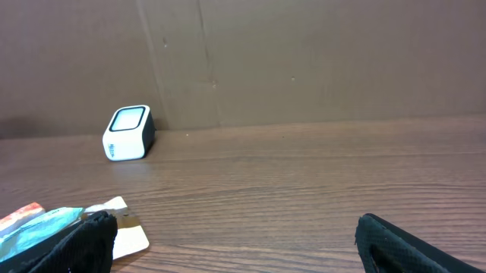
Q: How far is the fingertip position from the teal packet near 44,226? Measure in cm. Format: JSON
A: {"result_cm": 34.2}
